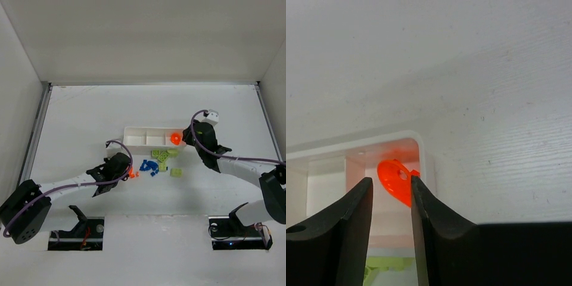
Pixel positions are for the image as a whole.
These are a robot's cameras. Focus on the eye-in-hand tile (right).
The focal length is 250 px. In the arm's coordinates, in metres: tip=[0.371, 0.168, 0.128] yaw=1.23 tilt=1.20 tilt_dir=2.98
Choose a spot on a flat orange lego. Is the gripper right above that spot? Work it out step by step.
Flat orange lego: pixel (397, 179)
Going straight down, the gripper lands at: (440, 196)
Error right in the image ≈ -0.037 m
Error up in the image ≈ 0.017 m
Image right, in the arm's axes = (cos(yaw), sin(yaw)) = (cos(1.23), sin(1.23)) = (0.334, 0.942)
Image up, in the arm's axes = (-sin(yaw), cos(yaw)) = (-0.942, 0.334)
Move = error right × image right + error up × image up = -0.037 × (0.334, 0.942) + 0.017 × (-0.942, 0.334) = (-0.028, -0.029) m
New position = tip + move = (0.371, 0.168) + (-0.028, -0.029) = (0.343, 0.139) m
Distance to move = √((-0.028)² + (-0.029)²) = 0.040 m
Lined up (within 0.02 m)? 0.040 ≥ 0.02, so no
